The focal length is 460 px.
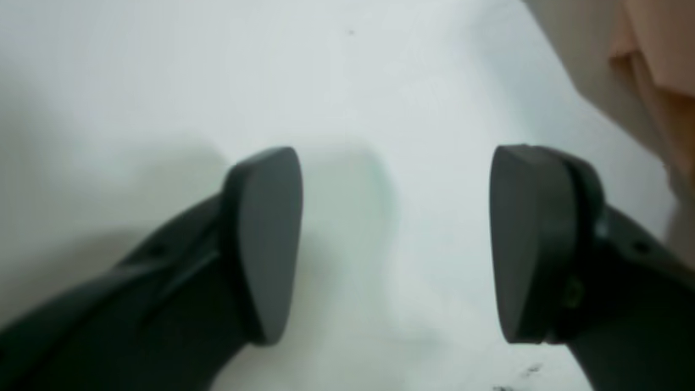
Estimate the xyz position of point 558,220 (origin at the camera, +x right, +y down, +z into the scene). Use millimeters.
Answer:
(36, 4, 75)

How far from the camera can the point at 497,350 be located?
0.501 feet

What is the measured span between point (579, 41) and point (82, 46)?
185 millimetres

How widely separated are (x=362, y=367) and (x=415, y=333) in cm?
2.1

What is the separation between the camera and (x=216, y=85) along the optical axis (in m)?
0.176

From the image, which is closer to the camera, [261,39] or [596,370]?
[596,370]

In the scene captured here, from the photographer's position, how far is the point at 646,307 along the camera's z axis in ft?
0.218

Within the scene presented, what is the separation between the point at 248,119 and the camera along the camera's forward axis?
17.3cm

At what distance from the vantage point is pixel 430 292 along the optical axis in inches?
6.21

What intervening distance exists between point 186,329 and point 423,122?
0.373 ft

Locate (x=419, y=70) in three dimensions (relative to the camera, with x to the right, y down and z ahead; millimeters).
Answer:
(27, -46, 170)

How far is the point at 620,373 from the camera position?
72mm

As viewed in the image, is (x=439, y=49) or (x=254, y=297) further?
(x=439, y=49)

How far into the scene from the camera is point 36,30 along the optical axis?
186mm

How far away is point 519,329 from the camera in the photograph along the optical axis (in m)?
0.084

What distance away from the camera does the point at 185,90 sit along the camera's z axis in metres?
0.177

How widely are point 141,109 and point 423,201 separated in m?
0.107

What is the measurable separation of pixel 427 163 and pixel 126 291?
0.374ft

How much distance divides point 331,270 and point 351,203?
2.4 cm

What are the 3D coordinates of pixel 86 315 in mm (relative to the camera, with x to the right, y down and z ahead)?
(-35, 16, 66)
